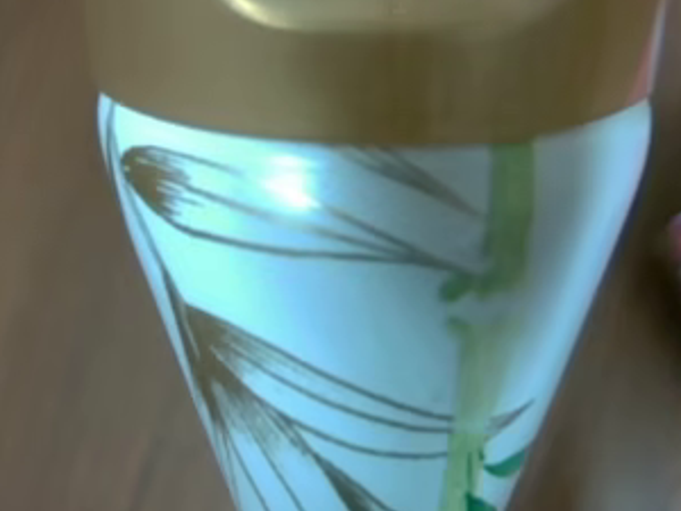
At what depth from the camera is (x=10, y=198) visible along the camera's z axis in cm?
37.2

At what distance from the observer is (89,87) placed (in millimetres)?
362

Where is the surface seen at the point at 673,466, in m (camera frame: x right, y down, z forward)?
(0.118, 0.075, 0.255)

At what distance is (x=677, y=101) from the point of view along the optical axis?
268mm

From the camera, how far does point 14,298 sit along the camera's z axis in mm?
364

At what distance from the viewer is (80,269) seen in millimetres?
352

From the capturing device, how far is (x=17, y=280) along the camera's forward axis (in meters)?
0.364

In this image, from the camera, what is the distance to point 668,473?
255 mm

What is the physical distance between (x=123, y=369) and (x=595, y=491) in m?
0.208

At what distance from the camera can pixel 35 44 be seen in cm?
37.7

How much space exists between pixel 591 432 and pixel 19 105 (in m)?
0.310

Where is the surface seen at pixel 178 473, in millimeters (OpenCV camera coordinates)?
(-70, 95, 323)

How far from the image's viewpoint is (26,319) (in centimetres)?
36.0

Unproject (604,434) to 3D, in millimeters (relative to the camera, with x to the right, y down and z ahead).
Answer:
(97, 65, 264)
